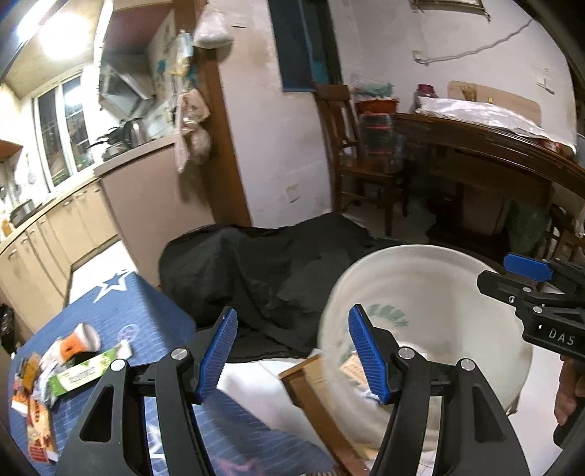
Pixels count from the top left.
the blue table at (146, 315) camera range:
309 mm
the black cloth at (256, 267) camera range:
847 mm
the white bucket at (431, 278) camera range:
279 mm
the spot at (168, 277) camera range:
798 mm
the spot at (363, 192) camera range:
1664 mm
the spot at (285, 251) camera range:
1004 mm
